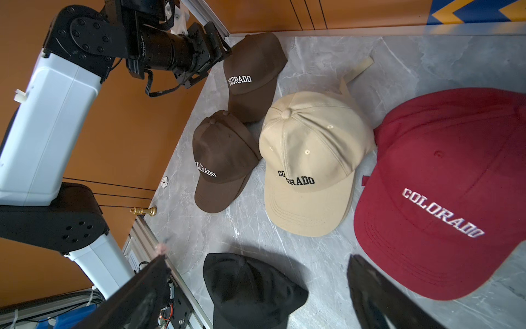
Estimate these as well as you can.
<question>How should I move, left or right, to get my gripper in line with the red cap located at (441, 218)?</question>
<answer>right</answer>
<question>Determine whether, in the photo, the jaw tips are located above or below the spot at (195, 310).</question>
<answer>Above.</answer>
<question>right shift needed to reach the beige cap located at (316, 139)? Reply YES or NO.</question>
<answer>YES.</answer>
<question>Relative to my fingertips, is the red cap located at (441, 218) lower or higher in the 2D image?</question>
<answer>Higher.</answer>
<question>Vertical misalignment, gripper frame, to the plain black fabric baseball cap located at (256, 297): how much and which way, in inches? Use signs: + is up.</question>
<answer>-9.9</answer>
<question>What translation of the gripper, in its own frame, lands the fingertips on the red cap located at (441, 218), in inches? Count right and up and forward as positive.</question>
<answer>[8.5, -2.6, 4.1]</answer>
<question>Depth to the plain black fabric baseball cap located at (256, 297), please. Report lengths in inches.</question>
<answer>12.5</answer>
